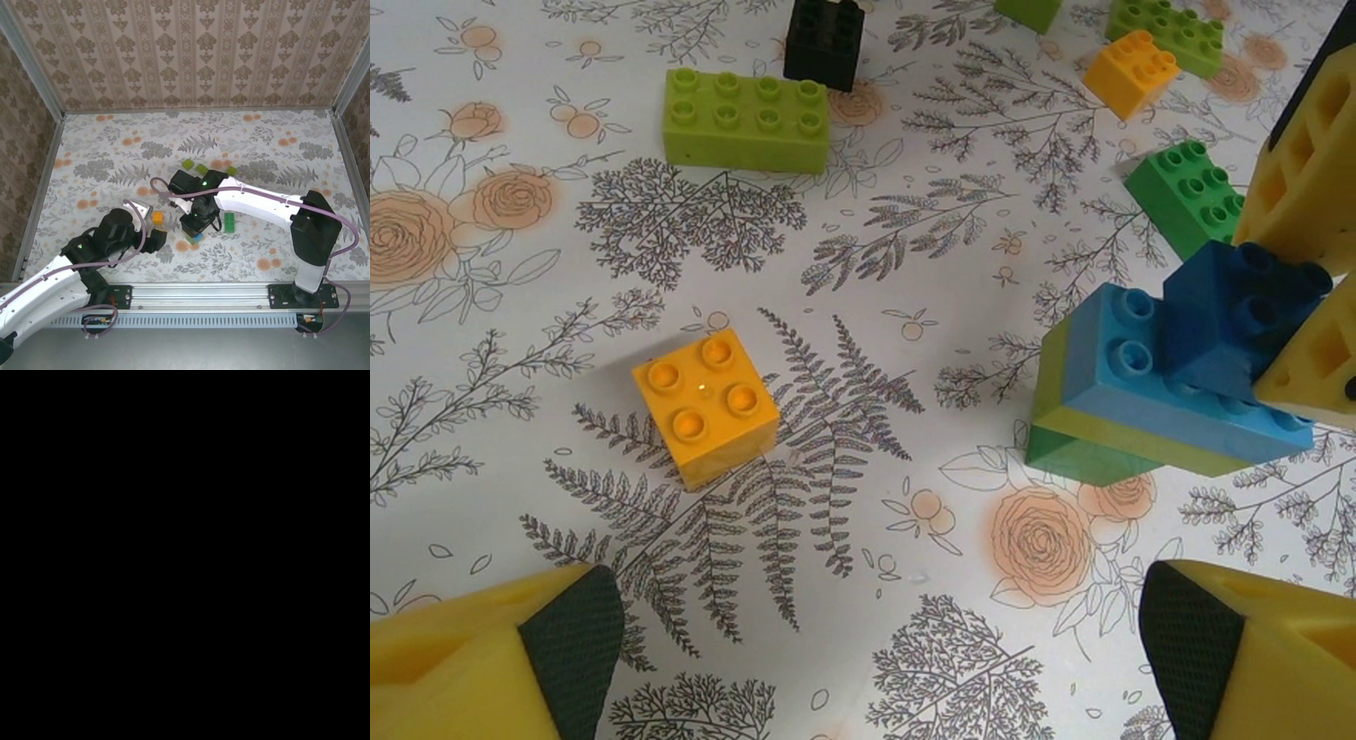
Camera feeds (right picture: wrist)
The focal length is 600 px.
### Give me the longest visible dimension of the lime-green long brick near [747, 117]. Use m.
It comes to about 0.06 meters.

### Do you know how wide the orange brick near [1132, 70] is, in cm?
4 centimeters wide.

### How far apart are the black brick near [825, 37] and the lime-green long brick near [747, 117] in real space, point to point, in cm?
6 centimeters or so.

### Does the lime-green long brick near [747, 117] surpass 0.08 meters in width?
no

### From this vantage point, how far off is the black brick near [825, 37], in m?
About 0.26 meters.

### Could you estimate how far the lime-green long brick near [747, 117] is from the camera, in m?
Roughly 0.24 meters.

